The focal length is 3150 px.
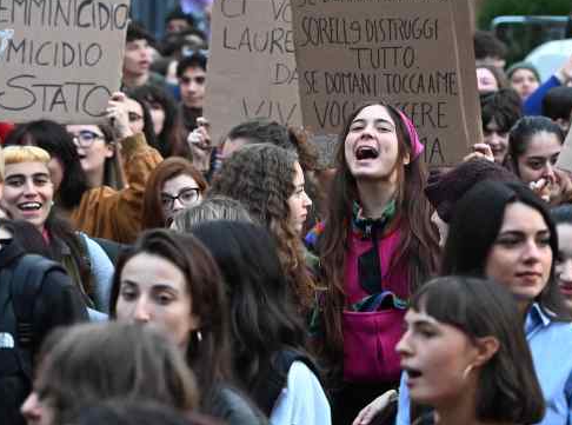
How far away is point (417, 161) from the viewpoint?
1104 cm

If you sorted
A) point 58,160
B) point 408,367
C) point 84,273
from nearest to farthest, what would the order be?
point 408,367, point 84,273, point 58,160

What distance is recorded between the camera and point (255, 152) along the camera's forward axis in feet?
35.3

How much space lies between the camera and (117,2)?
1395 cm

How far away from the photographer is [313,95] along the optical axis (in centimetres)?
1310

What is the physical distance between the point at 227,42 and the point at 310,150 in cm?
236

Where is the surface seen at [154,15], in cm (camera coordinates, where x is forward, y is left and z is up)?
(4732, 197, 295)

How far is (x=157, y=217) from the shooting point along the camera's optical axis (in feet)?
40.0

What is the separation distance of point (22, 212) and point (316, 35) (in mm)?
2271

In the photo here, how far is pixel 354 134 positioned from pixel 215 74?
3654 millimetres

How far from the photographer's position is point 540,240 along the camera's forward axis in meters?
8.36

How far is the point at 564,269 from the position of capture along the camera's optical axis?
9473 millimetres

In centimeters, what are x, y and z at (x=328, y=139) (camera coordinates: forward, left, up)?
(1327, -18, 31)

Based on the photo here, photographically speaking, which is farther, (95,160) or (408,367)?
(95,160)

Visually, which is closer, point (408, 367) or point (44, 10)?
point (408, 367)

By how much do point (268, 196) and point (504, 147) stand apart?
16.6 ft

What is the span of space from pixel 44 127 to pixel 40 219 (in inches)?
66.7

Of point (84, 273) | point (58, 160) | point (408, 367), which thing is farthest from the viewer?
point (58, 160)

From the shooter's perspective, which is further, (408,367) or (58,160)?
(58,160)

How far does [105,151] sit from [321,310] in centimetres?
397

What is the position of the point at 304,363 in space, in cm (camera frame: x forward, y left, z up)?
(852, -5, -41)

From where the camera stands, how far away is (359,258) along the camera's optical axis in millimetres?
10487

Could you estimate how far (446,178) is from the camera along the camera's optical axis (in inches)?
401
